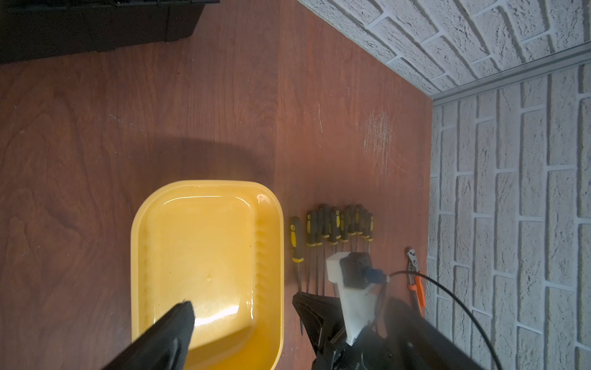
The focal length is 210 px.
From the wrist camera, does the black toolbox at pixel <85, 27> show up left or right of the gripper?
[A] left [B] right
[A]
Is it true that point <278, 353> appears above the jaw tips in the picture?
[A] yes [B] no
[B]
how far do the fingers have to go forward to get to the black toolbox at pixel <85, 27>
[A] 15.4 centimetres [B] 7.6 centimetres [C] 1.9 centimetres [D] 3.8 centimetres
[A]
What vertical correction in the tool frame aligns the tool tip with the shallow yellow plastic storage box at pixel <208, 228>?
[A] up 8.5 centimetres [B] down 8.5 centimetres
[B]
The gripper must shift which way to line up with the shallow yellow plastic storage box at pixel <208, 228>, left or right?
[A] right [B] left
[B]
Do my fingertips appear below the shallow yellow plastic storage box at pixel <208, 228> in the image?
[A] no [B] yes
[B]
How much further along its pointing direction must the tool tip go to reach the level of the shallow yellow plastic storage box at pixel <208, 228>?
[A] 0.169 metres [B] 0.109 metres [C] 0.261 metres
[A]
